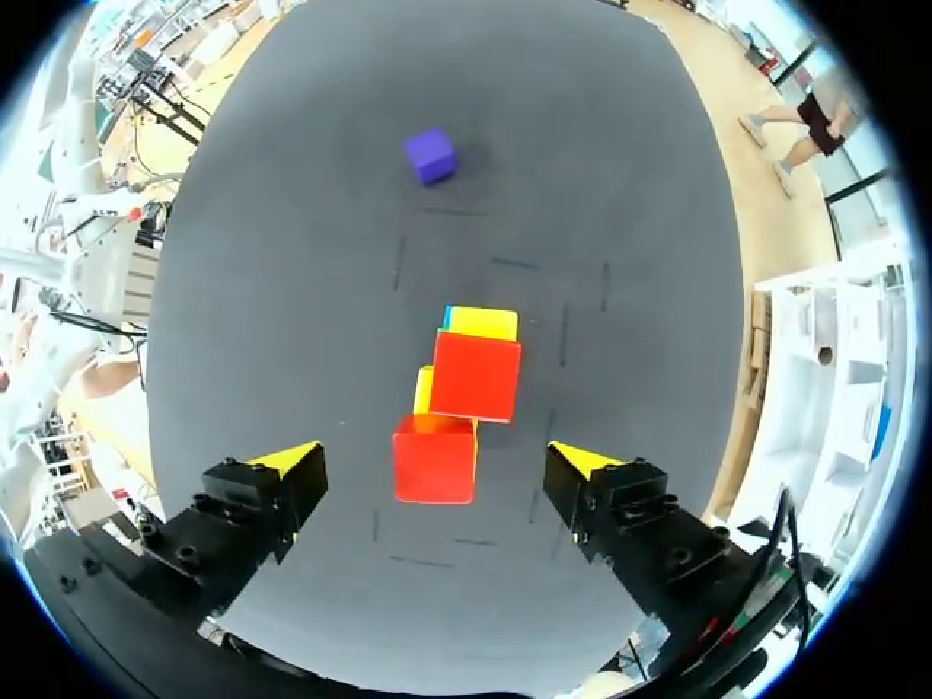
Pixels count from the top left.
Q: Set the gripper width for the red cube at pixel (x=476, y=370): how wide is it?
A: about 29 millimetres
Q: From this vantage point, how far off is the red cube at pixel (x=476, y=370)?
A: about 107 millimetres
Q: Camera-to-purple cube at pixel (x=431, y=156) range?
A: about 200 millimetres
